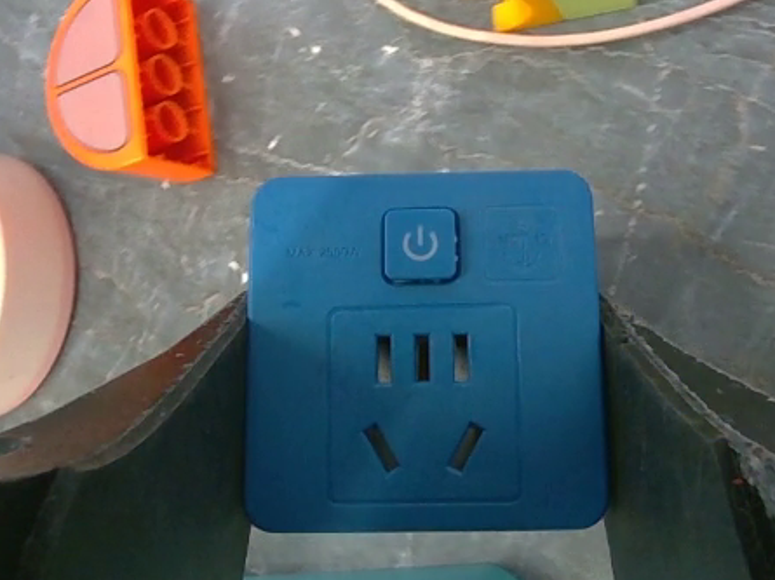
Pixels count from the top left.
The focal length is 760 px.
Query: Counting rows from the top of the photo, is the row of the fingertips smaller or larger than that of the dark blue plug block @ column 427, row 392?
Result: smaller
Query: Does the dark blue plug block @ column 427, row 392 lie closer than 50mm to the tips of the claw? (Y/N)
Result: Y
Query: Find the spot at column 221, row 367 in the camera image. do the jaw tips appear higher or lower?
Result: higher
